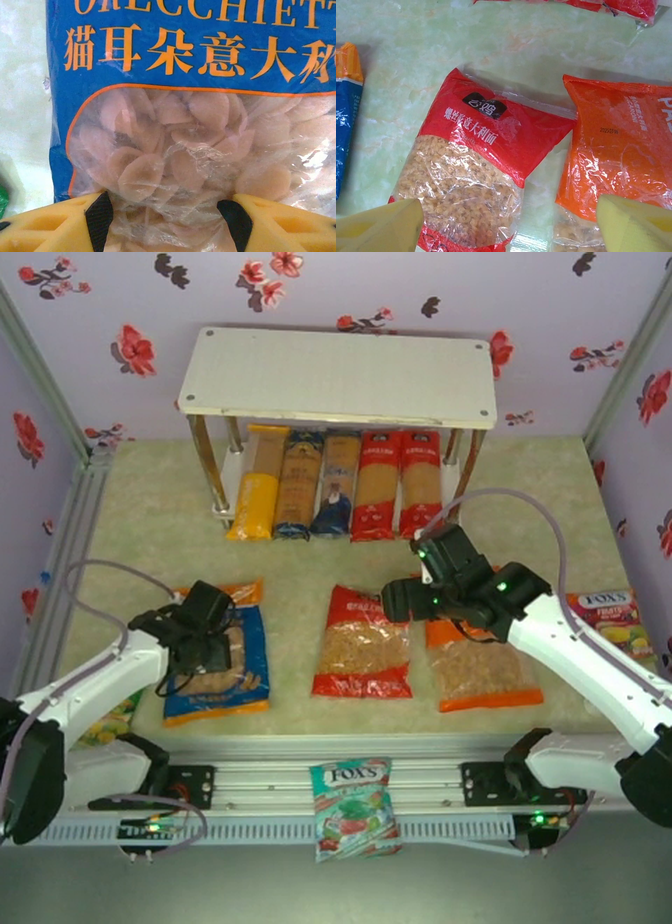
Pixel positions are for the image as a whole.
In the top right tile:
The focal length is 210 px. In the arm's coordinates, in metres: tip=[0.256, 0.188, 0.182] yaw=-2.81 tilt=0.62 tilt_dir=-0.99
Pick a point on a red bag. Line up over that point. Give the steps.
Red bag: pixel (467, 157)
Where the gripper would land: (532, 176)
Offset right in the picture ~ -0.069 m
Offset up in the picture ~ 0.025 m
Picture right, in the arm's axes = (cos(yaw), sin(yaw)) = (cos(-2.81), sin(-2.81)) = (-0.946, -0.326)
Picture up, in the arm's axes = (-sin(yaw), cos(yaw)) = (0.326, -0.946)
Move = offset right * picture right + offset up * picture up = -0.069 * (-0.946, -0.326) + 0.025 * (0.326, -0.946) = (0.073, -0.001) m
Target = tip + move = (0.256, 0.188) + (0.073, -0.001) = (0.329, 0.187) m
Length of the move = sqrt(0.073**2 + (-0.001)**2) = 0.073 m
Lined up before moving (within 0.02 m)? 0.073 >= 0.02, so no
